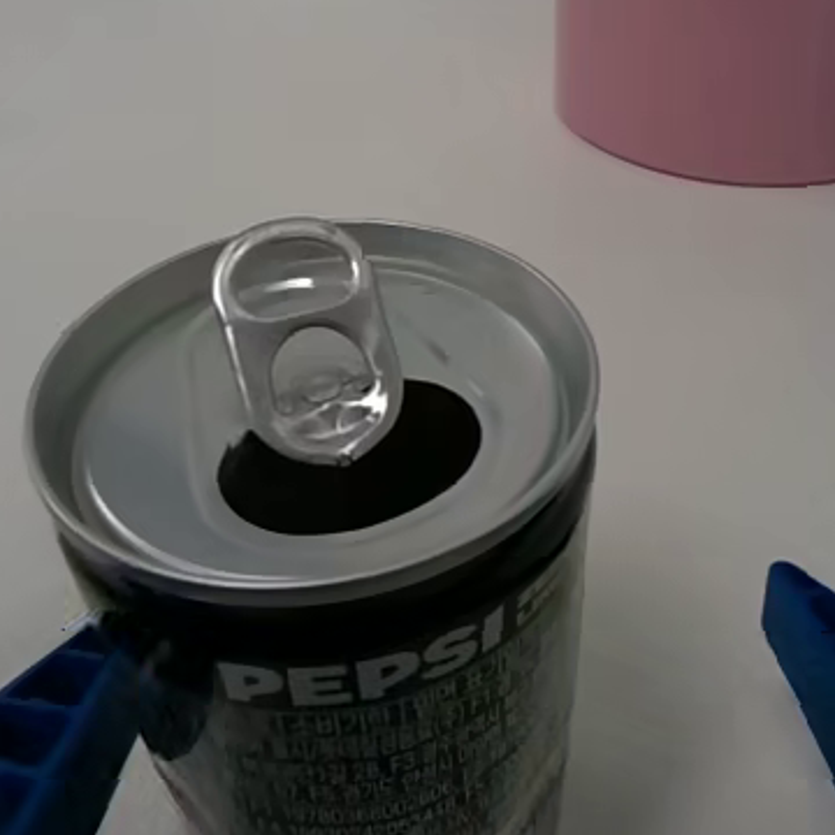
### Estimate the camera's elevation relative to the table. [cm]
15.6

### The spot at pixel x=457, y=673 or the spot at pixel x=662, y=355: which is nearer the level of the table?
spot at pixel x=662, y=355

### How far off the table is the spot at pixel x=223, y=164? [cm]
0.0

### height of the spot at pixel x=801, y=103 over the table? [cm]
3.1

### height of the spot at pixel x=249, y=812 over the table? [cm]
6.8

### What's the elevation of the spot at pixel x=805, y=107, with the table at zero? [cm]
3.0

